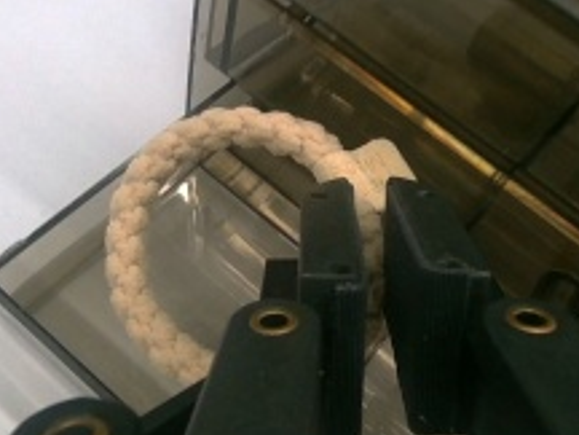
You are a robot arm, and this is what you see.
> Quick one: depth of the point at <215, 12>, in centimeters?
14cm
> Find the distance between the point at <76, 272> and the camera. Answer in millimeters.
151mm
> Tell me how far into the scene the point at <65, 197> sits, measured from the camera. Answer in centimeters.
16cm
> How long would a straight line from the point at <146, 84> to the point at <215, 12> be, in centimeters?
6cm
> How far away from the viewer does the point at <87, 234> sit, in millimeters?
157mm
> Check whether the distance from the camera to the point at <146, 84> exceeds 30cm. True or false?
False
